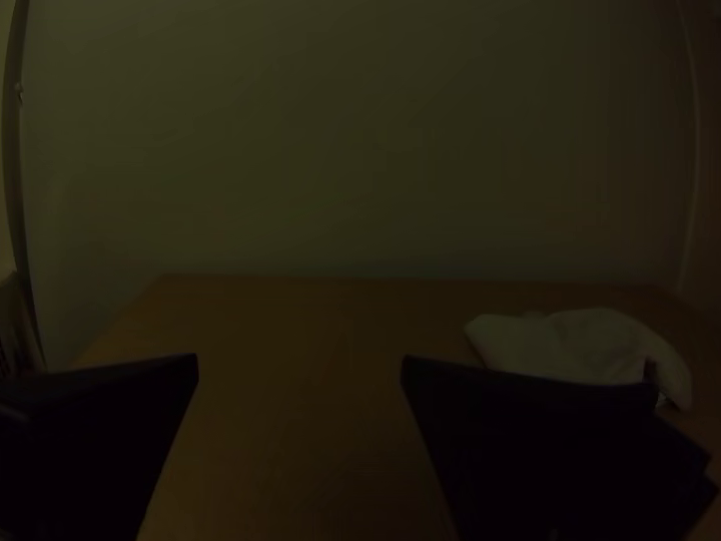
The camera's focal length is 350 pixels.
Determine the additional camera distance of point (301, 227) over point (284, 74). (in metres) approximately 0.090 meters
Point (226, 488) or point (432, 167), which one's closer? point (226, 488)
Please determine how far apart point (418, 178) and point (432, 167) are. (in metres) approximately 0.031 meters
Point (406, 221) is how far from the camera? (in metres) approximately 0.574 meters
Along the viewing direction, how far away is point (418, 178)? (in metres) approximately 0.552 meters
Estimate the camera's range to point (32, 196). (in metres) approximately 0.429 meters
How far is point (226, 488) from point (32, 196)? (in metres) approximately 0.660 meters
